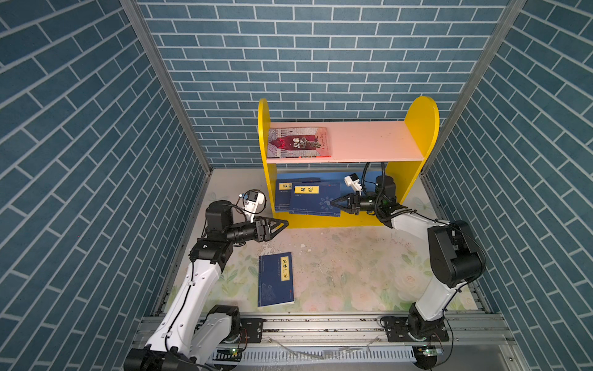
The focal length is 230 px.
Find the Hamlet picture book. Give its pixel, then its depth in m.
(290, 142), 0.738 m
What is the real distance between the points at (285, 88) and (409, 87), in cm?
51.3
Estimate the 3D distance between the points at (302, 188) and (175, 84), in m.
0.678
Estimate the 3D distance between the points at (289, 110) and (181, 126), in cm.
50.5
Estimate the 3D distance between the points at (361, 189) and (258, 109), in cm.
45.5
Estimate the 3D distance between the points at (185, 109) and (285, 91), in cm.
46.5
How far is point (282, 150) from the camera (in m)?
0.716
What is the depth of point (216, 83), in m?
0.930
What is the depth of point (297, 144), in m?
0.733
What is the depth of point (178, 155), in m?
1.018
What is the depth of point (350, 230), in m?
1.005
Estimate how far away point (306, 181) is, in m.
0.944
